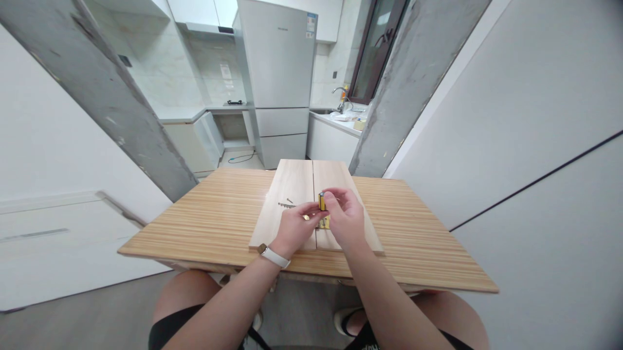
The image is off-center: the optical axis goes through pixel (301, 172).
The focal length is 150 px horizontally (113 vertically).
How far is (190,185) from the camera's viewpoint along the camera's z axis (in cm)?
68.3

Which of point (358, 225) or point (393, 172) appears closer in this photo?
point (358, 225)

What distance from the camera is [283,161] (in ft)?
2.557

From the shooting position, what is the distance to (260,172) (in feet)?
2.263

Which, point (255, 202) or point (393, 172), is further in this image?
point (393, 172)

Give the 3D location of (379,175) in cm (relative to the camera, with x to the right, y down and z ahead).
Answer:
(41.8, 1.9, 81.8)

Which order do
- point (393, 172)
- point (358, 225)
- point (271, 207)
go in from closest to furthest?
point (358, 225) → point (271, 207) → point (393, 172)

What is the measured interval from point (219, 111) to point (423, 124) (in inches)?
88.49

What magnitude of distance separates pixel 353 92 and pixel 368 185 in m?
1.907

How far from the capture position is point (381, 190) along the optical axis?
0.637 meters

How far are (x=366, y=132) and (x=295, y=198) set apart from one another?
0.630m

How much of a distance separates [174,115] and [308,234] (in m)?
2.286

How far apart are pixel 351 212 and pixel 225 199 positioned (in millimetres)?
435

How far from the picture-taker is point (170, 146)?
0.597 m

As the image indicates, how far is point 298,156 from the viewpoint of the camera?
1895 mm

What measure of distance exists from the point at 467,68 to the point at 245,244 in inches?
37.15

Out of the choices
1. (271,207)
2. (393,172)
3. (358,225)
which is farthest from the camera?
(393,172)

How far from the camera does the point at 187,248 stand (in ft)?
1.274

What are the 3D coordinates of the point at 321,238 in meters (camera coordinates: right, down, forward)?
(0.052, 0.228, 0.395)

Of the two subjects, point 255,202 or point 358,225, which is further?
point 255,202

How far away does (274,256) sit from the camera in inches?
11.06

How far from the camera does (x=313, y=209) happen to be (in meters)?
0.360

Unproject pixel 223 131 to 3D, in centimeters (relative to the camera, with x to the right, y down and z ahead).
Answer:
(-125.7, -88.1, 245.0)
